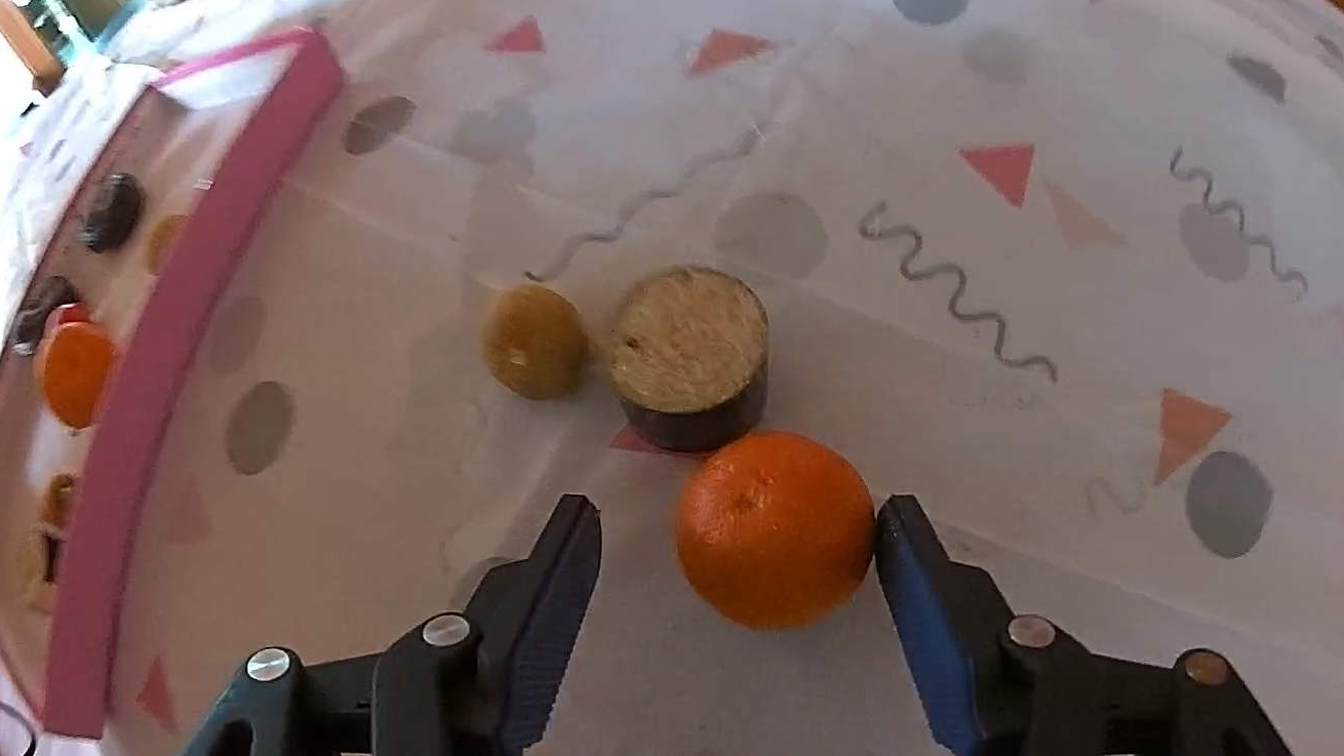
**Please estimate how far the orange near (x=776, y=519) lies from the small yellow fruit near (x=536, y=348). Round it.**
The small yellow fruit near (x=536, y=348) lies at a distance from the orange near (x=776, y=519) of about 3 inches.

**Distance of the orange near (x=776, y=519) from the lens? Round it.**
The distance between the lens and the orange near (x=776, y=519) is 4 inches.

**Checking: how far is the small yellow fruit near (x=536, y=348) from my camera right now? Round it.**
The range from the camera to the small yellow fruit near (x=536, y=348) is 5 inches.

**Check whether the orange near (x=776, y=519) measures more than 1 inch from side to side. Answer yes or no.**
yes

